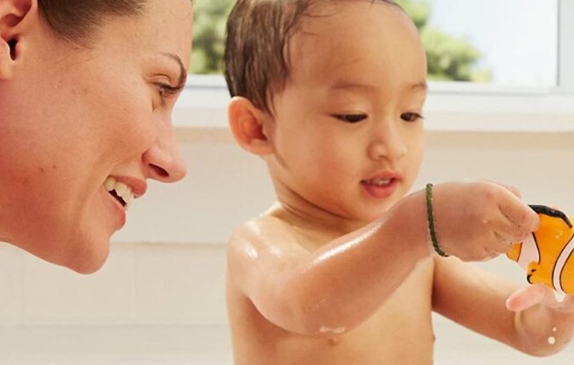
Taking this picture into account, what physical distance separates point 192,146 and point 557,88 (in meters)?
0.73

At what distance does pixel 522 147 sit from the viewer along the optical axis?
1691mm

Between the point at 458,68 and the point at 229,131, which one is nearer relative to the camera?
the point at 229,131

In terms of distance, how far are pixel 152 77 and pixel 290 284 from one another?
0.28 metres

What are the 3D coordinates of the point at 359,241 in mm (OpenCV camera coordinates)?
(66, 53, 987)

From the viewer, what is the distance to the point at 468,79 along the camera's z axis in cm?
205

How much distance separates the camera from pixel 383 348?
4.06 ft

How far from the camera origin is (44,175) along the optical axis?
2.69ft

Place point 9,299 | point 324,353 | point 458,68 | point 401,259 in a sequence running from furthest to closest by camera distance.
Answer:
point 458,68 > point 9,299 > point 324,353 > point 401,259

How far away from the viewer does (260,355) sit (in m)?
1.22

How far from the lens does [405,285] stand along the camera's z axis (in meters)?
1.30

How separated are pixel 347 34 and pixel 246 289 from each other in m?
0.31

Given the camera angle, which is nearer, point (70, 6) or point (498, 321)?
point (70, 6)

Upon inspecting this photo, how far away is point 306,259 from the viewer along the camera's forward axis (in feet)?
3.68

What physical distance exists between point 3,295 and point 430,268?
652 mm

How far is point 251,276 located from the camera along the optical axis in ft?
3.83

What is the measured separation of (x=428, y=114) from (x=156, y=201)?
16.8 inches

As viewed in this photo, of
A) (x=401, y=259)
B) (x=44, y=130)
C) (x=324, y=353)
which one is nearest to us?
(x=44, y=130)

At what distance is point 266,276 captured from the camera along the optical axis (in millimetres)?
1130

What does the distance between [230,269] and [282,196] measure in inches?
4.6

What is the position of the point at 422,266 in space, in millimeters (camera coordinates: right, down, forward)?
(165, 102, 1325)

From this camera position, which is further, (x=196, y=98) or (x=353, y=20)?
(x=196, y=98)

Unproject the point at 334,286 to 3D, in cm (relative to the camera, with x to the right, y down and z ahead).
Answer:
(4, 10, 100)
